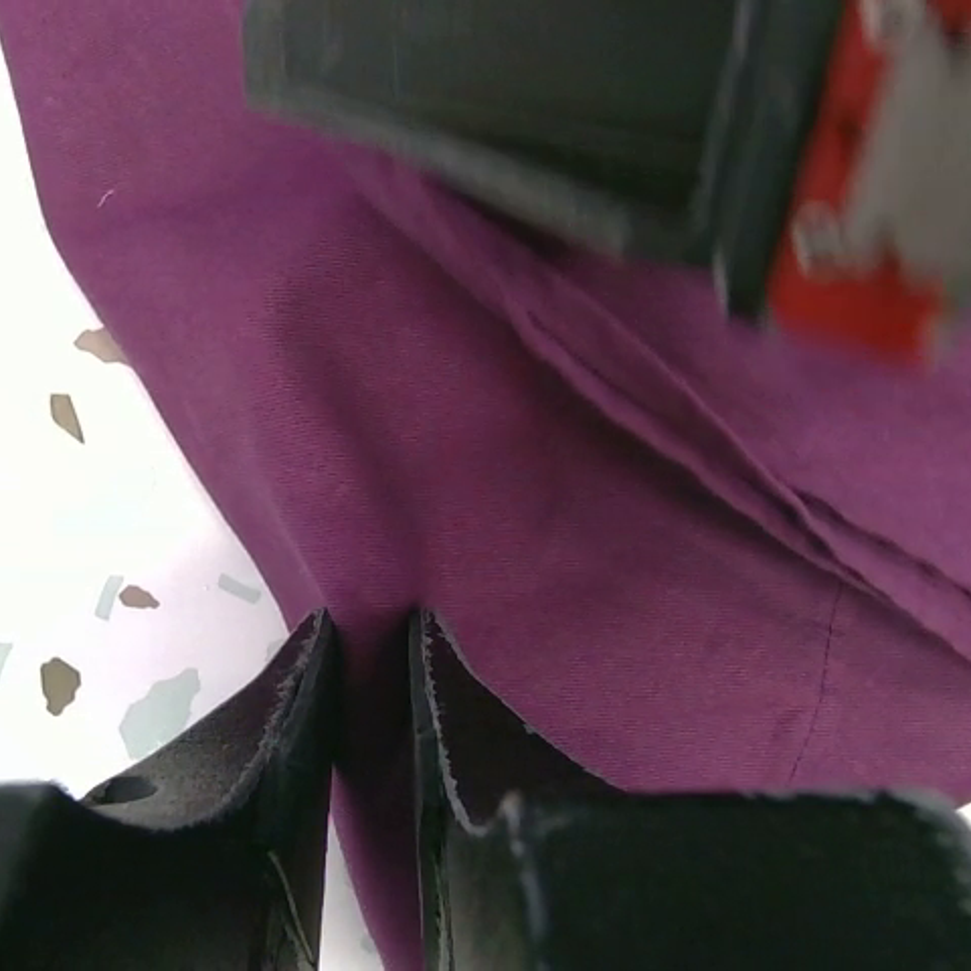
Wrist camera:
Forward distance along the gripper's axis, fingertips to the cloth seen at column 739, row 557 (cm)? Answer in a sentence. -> In the pointing direction, the distance still to close between the jaws and the cloth seen at column 739, row 557 is 2.6 cm.
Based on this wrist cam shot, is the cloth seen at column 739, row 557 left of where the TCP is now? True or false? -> false
